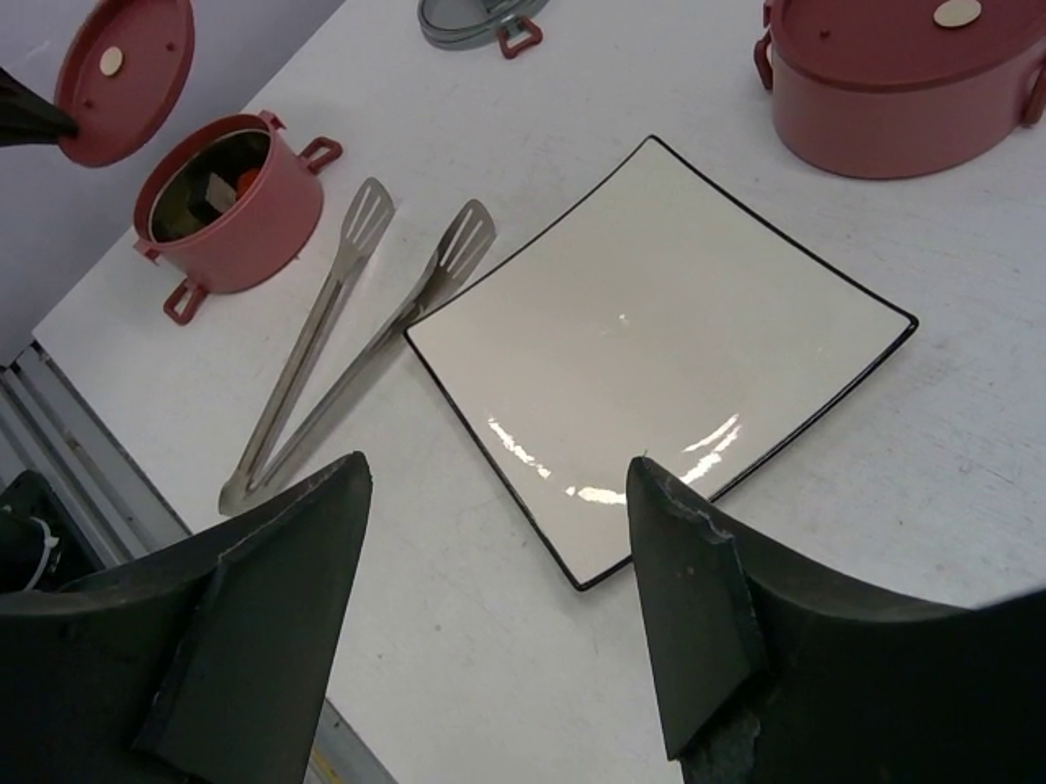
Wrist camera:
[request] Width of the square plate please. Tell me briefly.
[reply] 8.4 inches
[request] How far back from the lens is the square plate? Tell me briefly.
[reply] Looks like 14.6 inches.
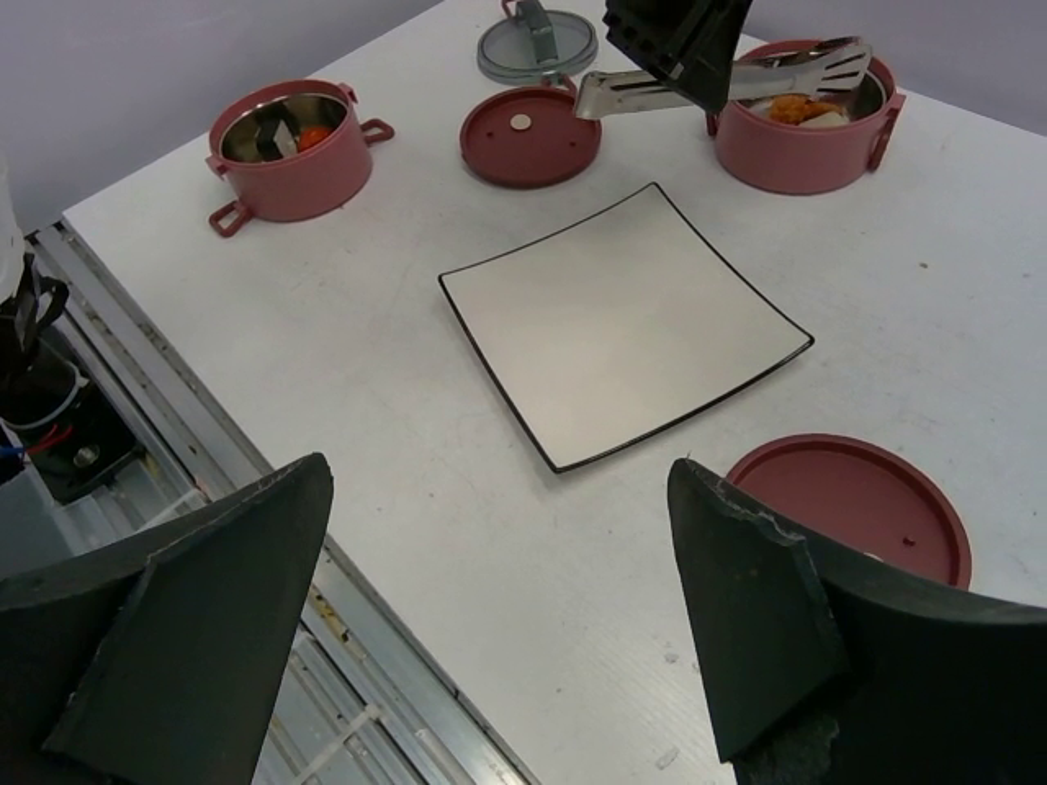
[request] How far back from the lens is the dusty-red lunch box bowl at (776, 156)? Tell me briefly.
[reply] Looks like 21.8 inches.
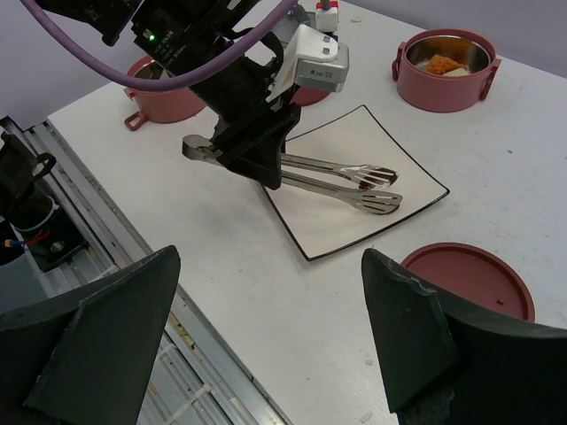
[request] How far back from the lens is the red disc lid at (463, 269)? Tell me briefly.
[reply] Looks like 16.3 inches.
